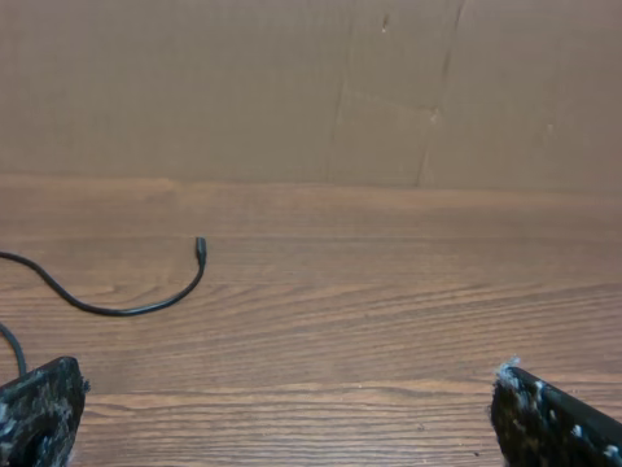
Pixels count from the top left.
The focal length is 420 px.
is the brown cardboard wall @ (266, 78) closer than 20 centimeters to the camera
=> Nope.
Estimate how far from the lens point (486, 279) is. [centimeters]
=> Somewhere near 46.0 centimeters.
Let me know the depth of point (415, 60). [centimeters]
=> 58.1 centimeters from the camera.
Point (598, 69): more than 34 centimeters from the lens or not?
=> Yep.
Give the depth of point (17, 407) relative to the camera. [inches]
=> Roughly 2.8 inches.
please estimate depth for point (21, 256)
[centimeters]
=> Its depth is about 39.2 centimeters.
